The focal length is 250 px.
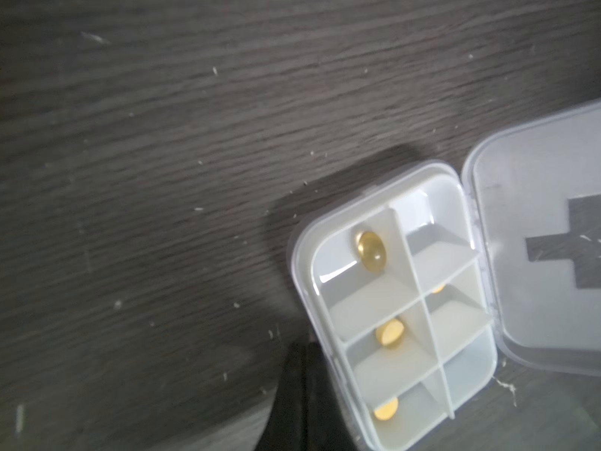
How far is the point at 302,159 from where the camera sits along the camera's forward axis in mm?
84

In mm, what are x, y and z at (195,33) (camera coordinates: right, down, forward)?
(-30, -51, 69)

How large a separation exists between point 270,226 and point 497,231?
8.3cm

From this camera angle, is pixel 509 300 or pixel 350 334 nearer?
pixel 350 334

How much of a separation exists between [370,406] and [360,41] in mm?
111

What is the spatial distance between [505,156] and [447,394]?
8.0 cm

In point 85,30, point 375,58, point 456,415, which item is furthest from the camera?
point 456,415

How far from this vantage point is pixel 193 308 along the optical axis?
0.083m

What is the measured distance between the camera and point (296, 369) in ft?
0.263

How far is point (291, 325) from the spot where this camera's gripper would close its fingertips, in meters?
0.013

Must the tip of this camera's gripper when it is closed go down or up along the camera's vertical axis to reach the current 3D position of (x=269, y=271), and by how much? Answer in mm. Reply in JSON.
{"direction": "up", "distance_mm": 33}

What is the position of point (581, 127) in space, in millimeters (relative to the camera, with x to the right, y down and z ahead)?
(84, -27, 75)

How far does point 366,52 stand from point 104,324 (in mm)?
116

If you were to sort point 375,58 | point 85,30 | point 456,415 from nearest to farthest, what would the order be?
point 85,30, point 375,58, point 456,415

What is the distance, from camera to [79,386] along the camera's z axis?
7.7 centimetres

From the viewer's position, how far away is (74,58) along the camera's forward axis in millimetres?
63

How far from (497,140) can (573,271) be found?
0.048m

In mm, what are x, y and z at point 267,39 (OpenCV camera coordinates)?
(-10, -53, 75)

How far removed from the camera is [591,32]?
0.111m

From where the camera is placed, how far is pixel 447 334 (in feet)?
0.297

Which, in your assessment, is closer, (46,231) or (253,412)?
(46,231)

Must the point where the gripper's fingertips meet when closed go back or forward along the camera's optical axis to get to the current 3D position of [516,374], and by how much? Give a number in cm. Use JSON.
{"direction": "forward", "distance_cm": 4.1}

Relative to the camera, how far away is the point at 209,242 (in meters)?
0.081

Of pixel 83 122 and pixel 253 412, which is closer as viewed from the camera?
pixel 83 122

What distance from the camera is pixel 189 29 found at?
0.226 ft

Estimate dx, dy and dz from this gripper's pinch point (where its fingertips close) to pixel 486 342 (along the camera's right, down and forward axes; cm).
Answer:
(7.1, -0.6, 0.0)
